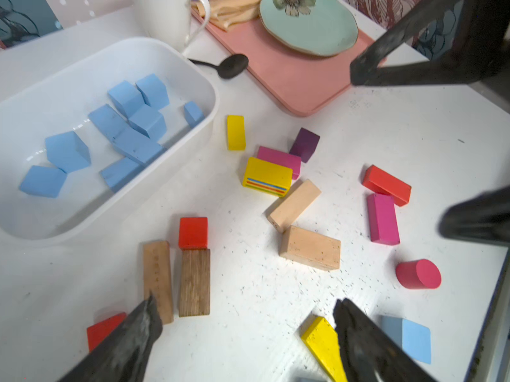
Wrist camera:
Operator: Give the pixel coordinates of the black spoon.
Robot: x=233, y=66
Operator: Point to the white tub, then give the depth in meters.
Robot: x=6, y=139, 0.231 metres
